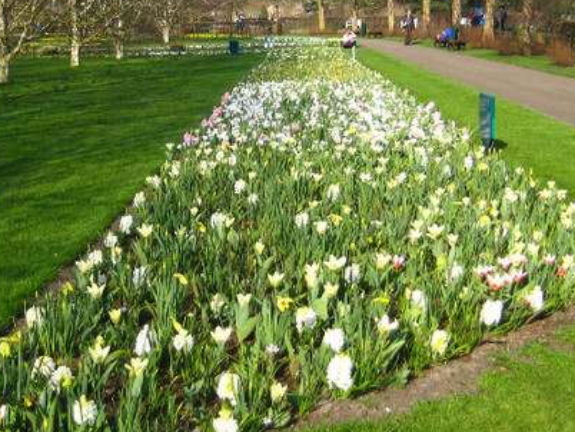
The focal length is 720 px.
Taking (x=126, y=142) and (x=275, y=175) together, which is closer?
(x=275, y=175)

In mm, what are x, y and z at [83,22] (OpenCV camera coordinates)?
(-6477, -6154, 22240)

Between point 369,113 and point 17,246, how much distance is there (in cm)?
430

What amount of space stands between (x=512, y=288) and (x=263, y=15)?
73953 mm

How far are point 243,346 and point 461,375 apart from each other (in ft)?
3.58

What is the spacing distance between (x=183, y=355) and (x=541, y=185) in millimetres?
4655

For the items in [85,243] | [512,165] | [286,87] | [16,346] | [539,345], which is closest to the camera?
[16,346]

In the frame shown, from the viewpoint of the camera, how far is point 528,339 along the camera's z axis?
400 centimetres

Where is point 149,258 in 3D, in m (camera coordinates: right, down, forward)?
(-0.85, 0.26, 4.41)

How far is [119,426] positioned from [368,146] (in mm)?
4946

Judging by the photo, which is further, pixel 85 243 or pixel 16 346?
pixel 85 243

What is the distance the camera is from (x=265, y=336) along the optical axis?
3.34 m

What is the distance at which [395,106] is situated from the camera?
9417 millimetres

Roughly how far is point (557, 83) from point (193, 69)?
36.4 feet

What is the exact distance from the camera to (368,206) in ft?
17.5

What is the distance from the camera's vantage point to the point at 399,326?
12.0ft

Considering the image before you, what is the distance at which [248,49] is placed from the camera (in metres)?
37.0

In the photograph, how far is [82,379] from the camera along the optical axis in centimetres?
283

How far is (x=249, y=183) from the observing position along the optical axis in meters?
5.84

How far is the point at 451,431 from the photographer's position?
3.11 m

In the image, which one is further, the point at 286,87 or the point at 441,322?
the point at 286,87

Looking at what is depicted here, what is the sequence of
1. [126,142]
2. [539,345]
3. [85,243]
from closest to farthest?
[539,345] < [85,243] < [126,142]

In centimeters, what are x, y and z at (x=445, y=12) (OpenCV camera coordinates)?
(1376, -1780, 6242)
